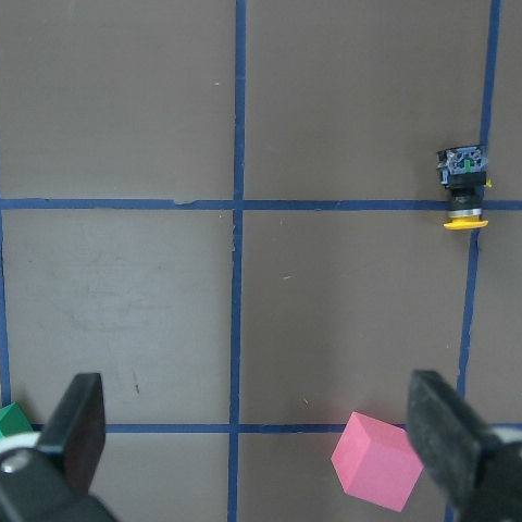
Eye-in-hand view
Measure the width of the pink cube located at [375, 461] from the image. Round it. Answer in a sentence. It measures about 8 centimetres.
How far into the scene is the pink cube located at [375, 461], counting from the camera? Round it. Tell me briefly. 48 centimetres.
